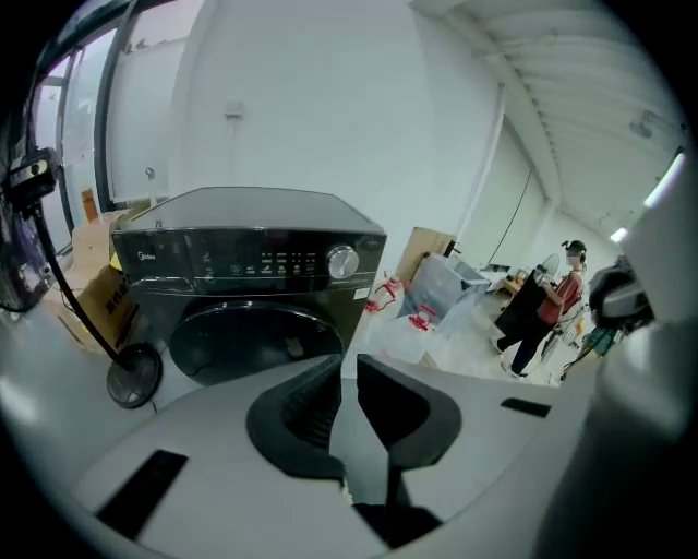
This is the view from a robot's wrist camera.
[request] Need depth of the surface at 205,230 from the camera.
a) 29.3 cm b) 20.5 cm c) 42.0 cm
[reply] b) 20.5 cm
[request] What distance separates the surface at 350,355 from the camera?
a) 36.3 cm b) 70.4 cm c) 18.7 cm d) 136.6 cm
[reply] b) 70.4 cm
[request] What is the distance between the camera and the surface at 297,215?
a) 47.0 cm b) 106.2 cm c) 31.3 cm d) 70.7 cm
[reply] c) 31.3 cm
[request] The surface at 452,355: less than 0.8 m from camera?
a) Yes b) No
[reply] b) No
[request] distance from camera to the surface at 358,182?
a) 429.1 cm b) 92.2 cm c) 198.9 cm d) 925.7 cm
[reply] b) 92.2 cm
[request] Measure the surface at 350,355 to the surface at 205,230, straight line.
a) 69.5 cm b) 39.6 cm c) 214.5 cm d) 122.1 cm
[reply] a) 69.5 cm
